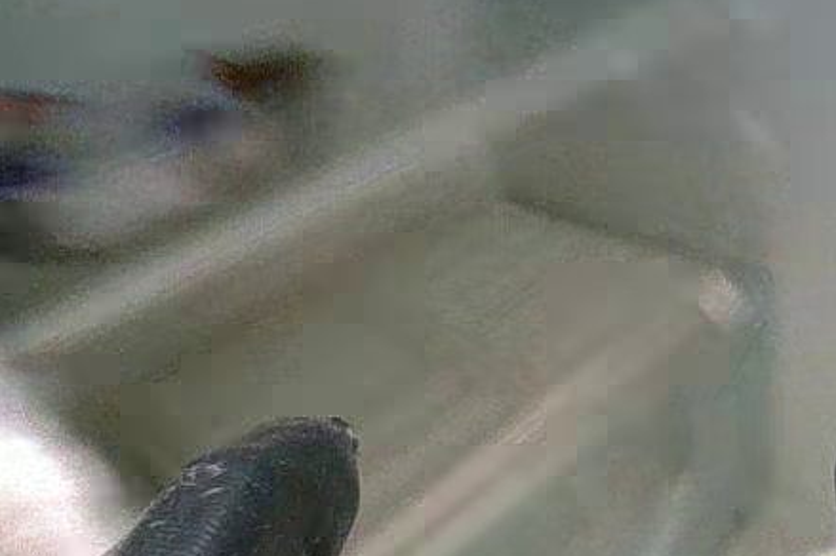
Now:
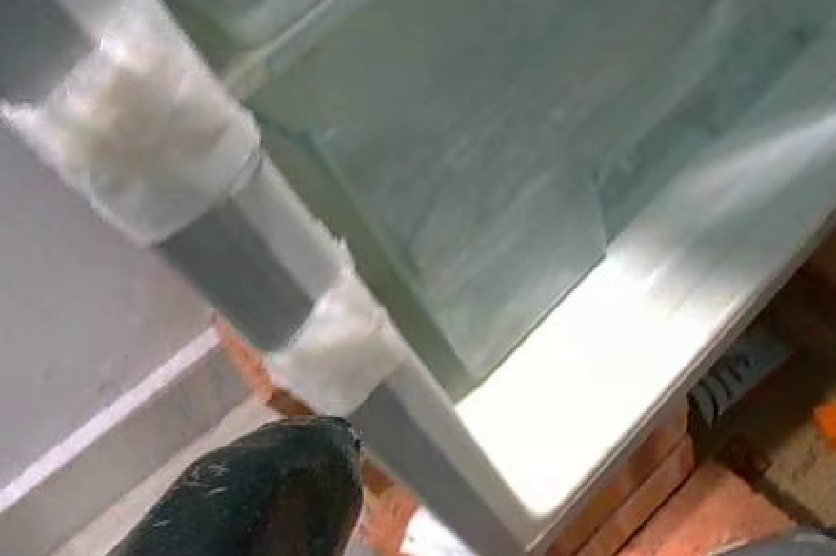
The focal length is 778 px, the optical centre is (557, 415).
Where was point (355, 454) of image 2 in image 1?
on the gripper
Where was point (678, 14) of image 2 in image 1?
[635, 531]
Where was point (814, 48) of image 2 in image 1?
[752, 527]
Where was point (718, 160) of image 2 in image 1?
out of view
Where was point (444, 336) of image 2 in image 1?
out of view
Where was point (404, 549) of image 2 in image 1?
out of view
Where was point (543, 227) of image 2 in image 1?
out of view
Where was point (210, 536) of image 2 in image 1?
on the gripper
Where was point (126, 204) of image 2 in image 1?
out of view
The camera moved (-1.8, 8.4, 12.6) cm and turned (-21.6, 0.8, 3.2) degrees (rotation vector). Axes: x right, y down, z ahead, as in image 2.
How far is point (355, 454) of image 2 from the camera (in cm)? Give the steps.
Match in image 1: it moves with the camera, so can't triangulate
Depth by eye ~ 10.5 cm
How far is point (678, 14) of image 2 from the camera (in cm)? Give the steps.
Match in image 1: (635, 531)
Lens distortion: small
Without the rotation = (635, 531) rotated by (21.6, -0.8, -3.2) degrees = (623, 229)
Disparity in y = 229 - 14 = 215 px
Pixels from centre = 229 - 415 = -186 px
Depth = (focal length * move down - pixels from centre * move ahead) / disparity = (778 * 8.4 - (-186) * 12.6) / 215 = (6535.2 - (-2343.6)) / 215 = 8878.8 / 215 = 41.3 cm
